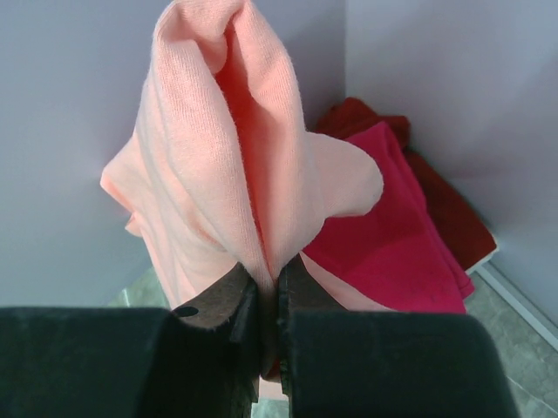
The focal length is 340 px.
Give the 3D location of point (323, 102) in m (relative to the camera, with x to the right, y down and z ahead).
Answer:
(0.044, -0.122, 0.396)

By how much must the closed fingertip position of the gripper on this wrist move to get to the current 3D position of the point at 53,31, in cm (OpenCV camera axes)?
(-10.9, -10.5, 1.8)

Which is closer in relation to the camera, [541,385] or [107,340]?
[107,340]

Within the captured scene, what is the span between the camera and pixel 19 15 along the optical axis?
15.4 cm

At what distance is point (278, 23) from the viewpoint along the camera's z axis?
25.9 centimetres

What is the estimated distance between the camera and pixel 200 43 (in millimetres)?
98

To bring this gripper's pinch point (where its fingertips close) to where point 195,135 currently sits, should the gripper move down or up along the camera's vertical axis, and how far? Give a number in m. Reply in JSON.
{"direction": "up", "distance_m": 0.039}

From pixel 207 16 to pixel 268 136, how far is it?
0.120 feet

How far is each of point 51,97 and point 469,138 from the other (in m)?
0.296

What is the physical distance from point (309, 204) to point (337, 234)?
0.221 m

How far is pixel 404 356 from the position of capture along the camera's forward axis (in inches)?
1.22

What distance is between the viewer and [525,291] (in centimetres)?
37.7

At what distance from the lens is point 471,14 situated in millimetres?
200

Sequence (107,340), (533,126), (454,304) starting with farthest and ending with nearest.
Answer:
(454,304)
(533,126)
(107,340)

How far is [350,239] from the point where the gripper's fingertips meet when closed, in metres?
0.184

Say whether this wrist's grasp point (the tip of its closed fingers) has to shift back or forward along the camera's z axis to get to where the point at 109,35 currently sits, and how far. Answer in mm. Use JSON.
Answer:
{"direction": "forward", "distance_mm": 36}

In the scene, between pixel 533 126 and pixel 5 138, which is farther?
pixel 533 126

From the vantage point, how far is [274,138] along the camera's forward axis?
104 millimetres

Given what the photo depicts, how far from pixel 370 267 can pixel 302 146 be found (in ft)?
0.778

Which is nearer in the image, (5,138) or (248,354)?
(248,354)

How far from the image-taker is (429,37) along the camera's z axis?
0.785 ft

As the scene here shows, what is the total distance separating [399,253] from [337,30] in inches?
8.31

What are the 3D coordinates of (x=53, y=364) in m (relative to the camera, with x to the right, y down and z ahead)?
(-0.021, 0.014, 0.031)

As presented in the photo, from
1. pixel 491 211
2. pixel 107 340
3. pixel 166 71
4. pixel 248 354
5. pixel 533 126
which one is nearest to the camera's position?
pixel 107 340

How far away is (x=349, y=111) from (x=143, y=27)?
0.244 m

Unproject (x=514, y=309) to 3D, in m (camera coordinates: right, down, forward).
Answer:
(0.239, 0.107, 0.353)

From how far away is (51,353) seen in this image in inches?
1.23
